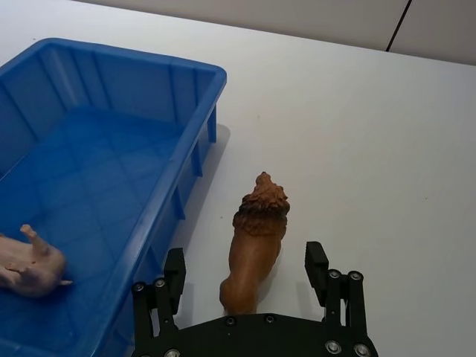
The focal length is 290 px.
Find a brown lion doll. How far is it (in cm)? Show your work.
Position in the image: (256, 246)
Edges: (232, 239), (279, 251)
Span in the image = √((279 - 232)² + (251 - 239)²) = 49 px
Actual span ≈ 3.0 cm
Depth = focal length × actual span / span in the image = 290 × 3.0 / 49 = 17.8 cm
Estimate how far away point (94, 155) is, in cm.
27.7
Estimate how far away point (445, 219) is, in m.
0.262
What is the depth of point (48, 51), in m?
0.267
